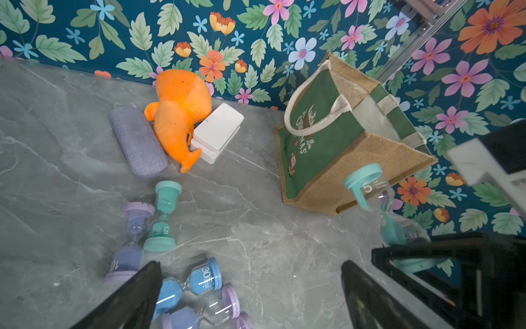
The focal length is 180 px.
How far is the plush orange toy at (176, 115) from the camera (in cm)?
37.3
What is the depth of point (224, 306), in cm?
28.5
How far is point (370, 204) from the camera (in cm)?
20.8
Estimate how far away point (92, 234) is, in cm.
26.9
